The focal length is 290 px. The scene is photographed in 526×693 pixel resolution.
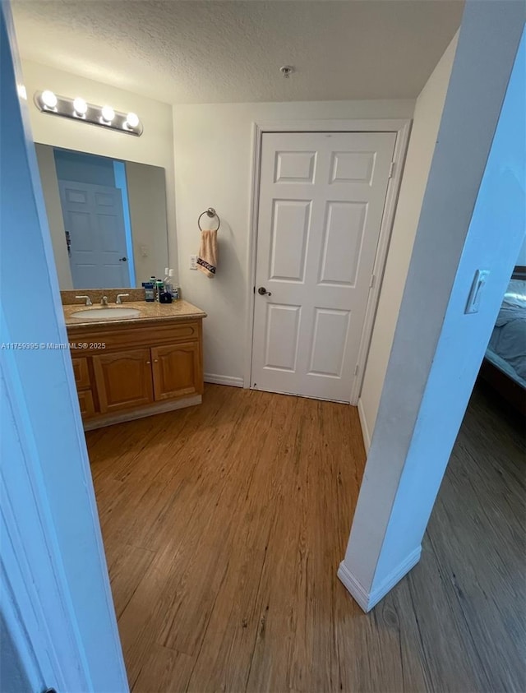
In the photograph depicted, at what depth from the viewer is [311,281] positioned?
7.75ft

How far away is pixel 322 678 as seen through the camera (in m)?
0.94

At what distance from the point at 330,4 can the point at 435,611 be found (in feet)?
8.06

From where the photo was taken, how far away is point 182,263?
2551mm

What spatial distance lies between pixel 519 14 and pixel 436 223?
0.38 meters

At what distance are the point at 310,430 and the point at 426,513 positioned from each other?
106cm

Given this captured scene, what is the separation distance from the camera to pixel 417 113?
1789 millimetres

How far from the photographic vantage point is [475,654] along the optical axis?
102 centimetres

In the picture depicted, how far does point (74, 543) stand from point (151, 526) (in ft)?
3.19

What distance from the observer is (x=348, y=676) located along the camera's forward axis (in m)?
0.95

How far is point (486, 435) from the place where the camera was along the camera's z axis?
88.7 inches

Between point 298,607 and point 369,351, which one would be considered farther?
point 369,351

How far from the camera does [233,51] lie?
1.48 meters

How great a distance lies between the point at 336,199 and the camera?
2135 millimetres

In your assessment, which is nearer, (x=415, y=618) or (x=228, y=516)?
(x=415, y=618)

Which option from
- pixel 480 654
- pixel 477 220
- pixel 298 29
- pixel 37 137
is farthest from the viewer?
pixel 37 137

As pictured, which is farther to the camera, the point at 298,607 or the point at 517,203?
the point at 298,607

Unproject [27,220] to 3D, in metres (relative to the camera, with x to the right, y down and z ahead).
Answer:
(-0.33, -0.18, 0.40)

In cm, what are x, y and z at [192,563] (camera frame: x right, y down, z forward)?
(-31, 95, 125)

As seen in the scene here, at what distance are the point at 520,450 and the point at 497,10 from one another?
2.51m

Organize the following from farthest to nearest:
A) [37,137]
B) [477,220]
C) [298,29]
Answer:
[37,137] → [298,29] → [477,220]

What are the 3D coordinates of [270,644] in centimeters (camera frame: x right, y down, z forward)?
(3, 105, 102)

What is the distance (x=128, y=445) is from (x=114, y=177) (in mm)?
1971
